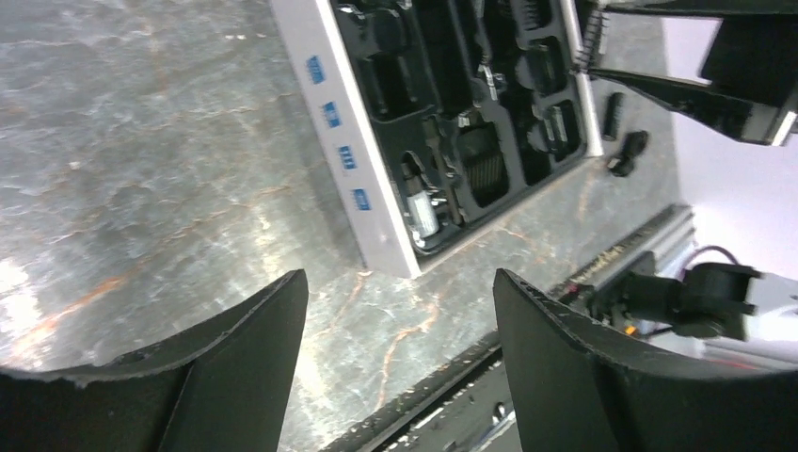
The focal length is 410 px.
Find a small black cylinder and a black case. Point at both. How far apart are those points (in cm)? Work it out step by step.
Small black cylinder: pixel (611, 127), depth ≈ 53.9 cm
Black case: pixel (424, 44), depth ≈ 32.0 cm
Difference in the image plane ≈ 25.8 cm
Depth difference = 53.9 - 32.0 = 21.9 cm
Distance = √(difference in the image plane² + depth difference²) = √(25.8² + 21.9²) = 33.8 cm
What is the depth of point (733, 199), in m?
0.705
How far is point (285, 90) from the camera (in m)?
0.278
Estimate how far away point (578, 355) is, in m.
0.078
